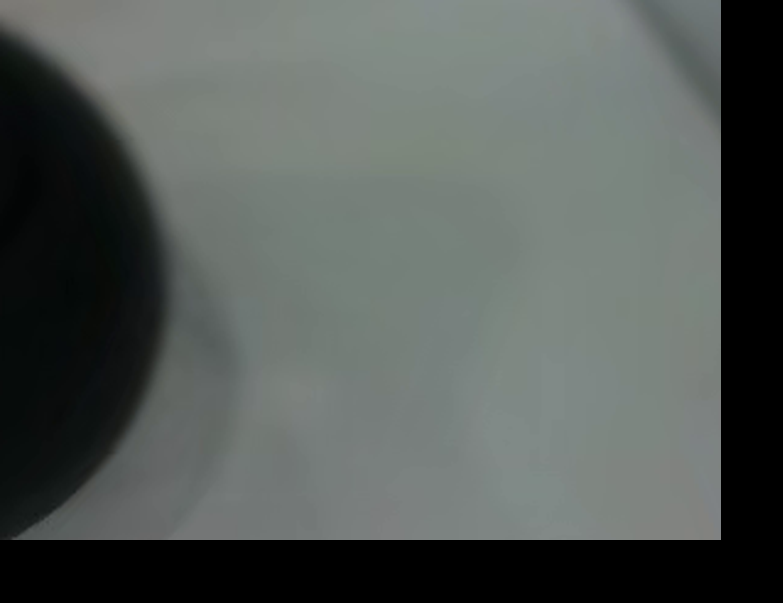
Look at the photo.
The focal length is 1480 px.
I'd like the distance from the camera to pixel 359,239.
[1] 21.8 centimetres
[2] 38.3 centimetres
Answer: 2
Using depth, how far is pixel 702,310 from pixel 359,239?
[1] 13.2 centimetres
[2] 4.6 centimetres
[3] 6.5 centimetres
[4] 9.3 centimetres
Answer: 4
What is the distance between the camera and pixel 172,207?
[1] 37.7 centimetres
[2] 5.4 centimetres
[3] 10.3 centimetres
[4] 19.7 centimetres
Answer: 1
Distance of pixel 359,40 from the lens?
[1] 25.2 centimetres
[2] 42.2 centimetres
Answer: 2
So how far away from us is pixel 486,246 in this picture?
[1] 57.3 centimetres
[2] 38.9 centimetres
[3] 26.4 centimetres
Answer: 2
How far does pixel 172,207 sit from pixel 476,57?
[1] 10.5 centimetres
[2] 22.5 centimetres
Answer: 1
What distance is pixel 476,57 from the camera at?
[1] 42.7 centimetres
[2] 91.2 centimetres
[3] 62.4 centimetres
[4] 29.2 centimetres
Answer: 1
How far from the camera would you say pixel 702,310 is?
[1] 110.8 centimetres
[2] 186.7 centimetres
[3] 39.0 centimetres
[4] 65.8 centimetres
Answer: 3
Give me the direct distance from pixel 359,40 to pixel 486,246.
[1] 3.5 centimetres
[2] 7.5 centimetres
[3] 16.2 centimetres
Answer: 2
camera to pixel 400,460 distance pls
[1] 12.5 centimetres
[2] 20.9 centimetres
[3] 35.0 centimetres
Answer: 3
